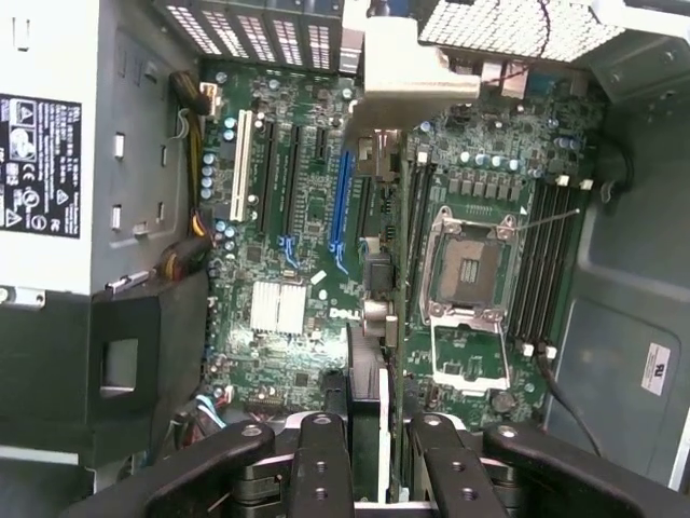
I need the actual distance from point 443,38 to point 391,164, not the on-screen one. Measure in centimeters. Just the number.
21.9
distance from point 212,103 to point 591,281? Measure in centimeters. Just the number.
33.1
Of point 469,487 and point 391,164, which sits deeper in the scene?
point 391,164
Does point 21,345 or point 591,281 sit farther from the camera?
point 591,281
how far between point 469,487 and point 21,345
Measure in centimeters. Just the number.
23.3
I need to know: is point 212,103 nearer the camera than point 31,318 is?
No
Where along the depth axis is point 443,38, counting from the camera? Measure in centimeters. Just the number.
29.0
